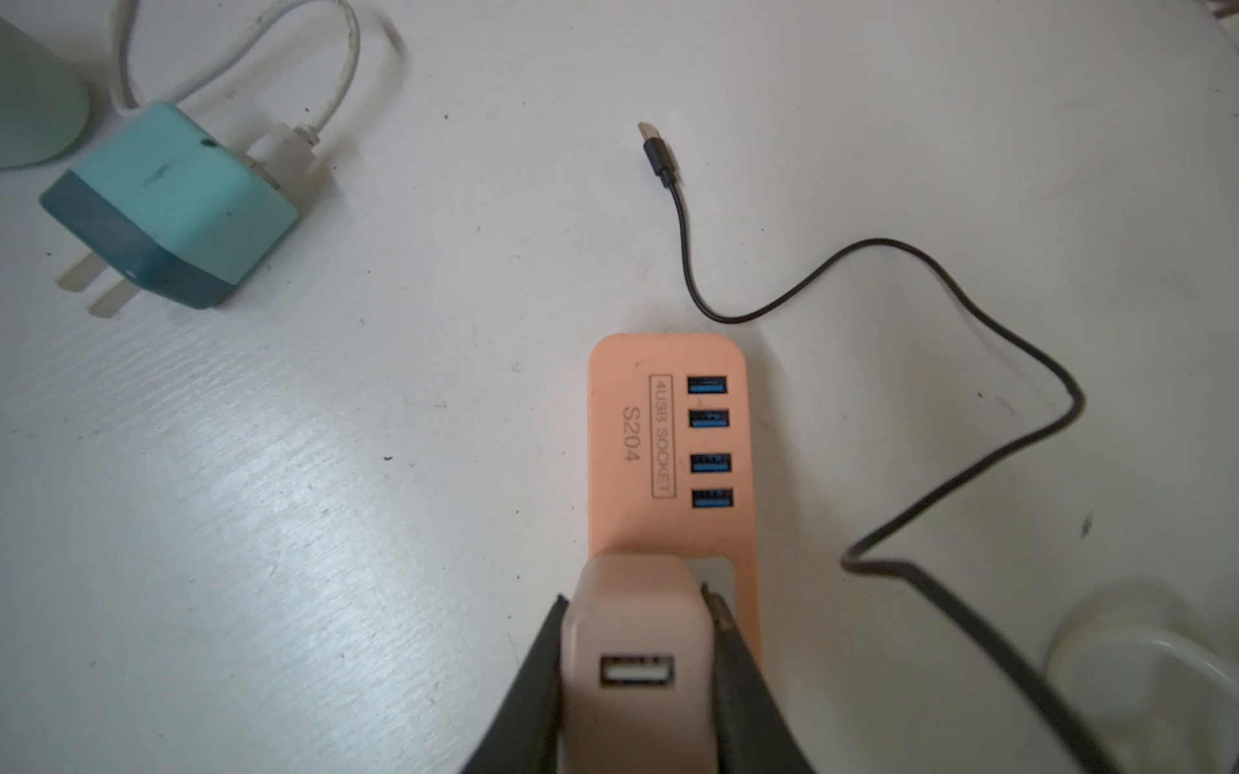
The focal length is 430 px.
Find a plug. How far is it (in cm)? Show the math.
Location: (178, 213)
Opposite edges: (157, 294), (187, 117)
Size in pixels = √((187 − 157)² + (294 − 117)²) = 180 px
Physical size ≈ 5.3 cm
Depth = focal length × physical size ÷ size in pixels = 430 × 5.3 ÷ 180 = 12.7 cm
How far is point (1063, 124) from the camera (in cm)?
20.1
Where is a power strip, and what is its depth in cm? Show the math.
Location: (668, 382)
Opposite edges: (589, 503), (754, 496)
Size in pixels = √((754 − 589)² + (503 − 496)²) = 165 px
Physical size ≈ 4.7 cm
Depth = focal length × physical size ÷ size in pixels = 430 × 4.7 ÷ 165 = 12.2 cm
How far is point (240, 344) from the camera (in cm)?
15.0
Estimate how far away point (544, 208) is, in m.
0.166
